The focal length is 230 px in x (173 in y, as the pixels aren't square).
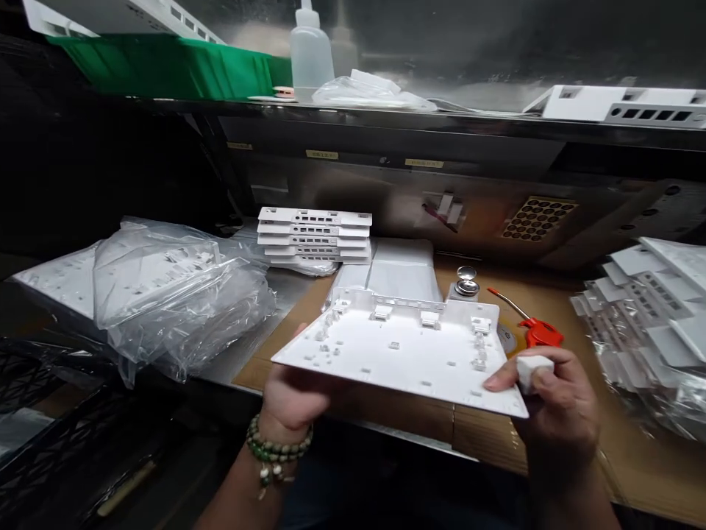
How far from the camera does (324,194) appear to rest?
0.63 metres

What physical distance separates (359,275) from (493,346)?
0.31 metres

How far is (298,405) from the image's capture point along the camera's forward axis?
22.6cm

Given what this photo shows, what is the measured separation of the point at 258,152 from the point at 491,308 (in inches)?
27.35

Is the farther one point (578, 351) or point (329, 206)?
point (329, 206)

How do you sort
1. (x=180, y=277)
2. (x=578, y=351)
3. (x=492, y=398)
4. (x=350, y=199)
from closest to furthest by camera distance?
1. (x=492, y=398)
2. (x=180, y=277)
3. (x=578, y=351)
4. (x=350, y=199)

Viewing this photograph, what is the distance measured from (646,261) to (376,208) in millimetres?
524

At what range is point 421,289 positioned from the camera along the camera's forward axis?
1.518ft

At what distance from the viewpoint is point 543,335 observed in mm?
387

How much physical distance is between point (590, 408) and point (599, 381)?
29.5 centimetres

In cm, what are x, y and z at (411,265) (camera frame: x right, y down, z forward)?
(13.9, 0.1, 52.9)

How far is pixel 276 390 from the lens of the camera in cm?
24.2

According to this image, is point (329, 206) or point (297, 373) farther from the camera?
point (329, 206)

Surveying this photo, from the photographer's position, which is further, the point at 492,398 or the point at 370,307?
the point at 370,307

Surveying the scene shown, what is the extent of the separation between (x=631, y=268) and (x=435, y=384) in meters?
0.40

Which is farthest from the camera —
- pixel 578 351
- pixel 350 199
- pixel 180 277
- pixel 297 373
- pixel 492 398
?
pixel 350 199

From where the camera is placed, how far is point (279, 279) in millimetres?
564

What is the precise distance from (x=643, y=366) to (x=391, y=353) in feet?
1.20

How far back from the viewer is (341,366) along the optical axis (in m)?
0.22

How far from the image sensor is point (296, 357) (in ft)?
0.79

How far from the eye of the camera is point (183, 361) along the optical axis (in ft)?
1.09

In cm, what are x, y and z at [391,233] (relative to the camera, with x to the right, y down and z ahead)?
(10.7, -11.3, 61.9)

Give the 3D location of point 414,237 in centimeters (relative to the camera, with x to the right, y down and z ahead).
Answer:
(16.7, -9.9, 60.4)
